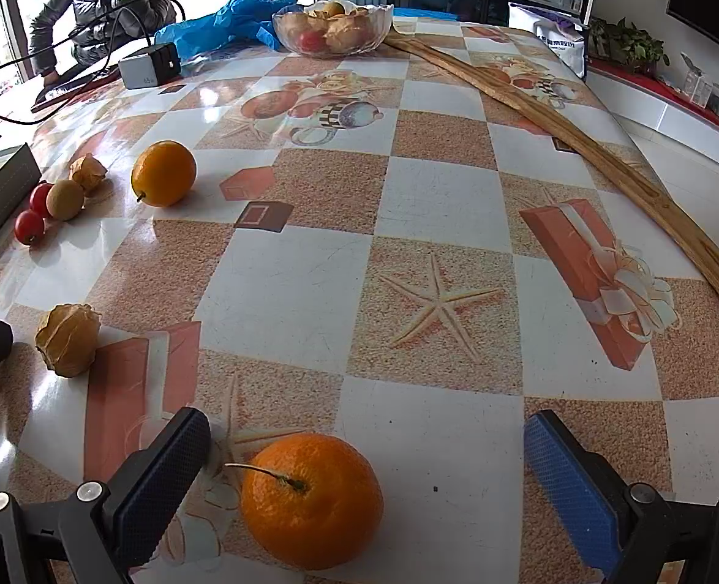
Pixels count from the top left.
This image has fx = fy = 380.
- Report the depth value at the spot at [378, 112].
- about 23.9 centimetres
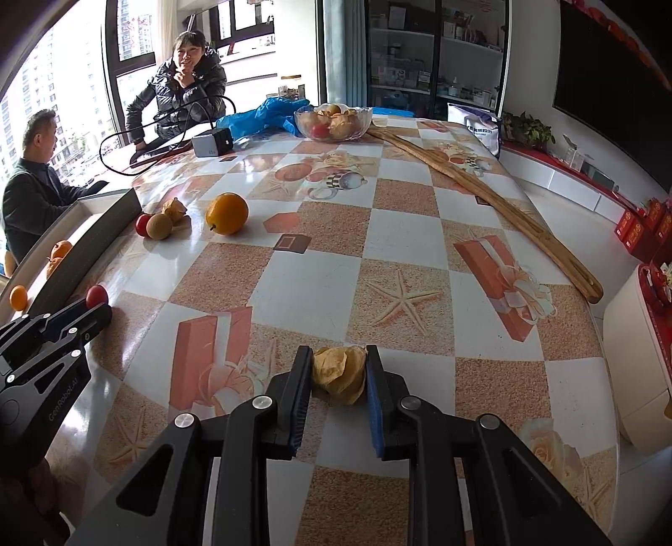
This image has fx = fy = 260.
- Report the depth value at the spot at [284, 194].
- about 24.1 centimetres
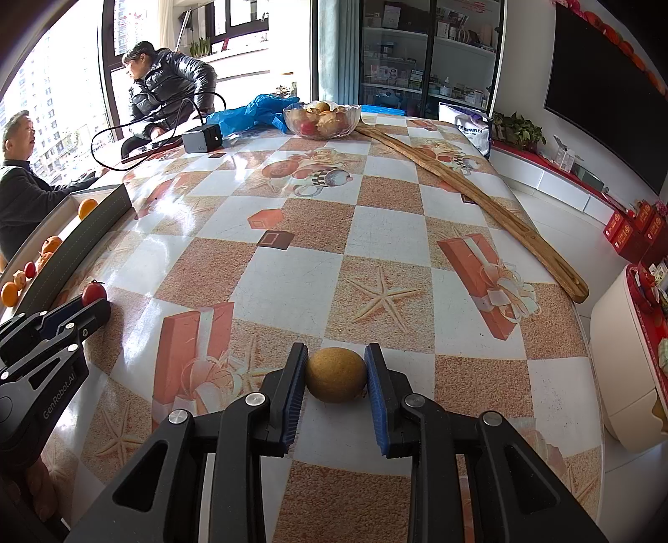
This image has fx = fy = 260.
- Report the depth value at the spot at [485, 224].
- about 21.1 centimetres
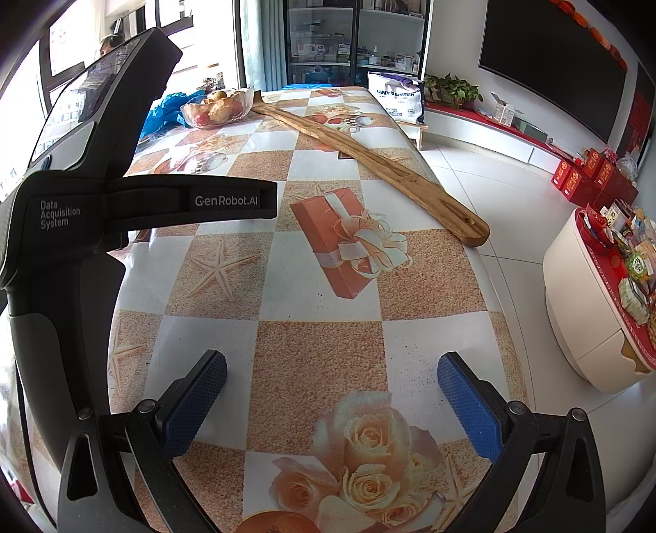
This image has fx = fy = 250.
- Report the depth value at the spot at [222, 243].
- about 16.0 centimetres
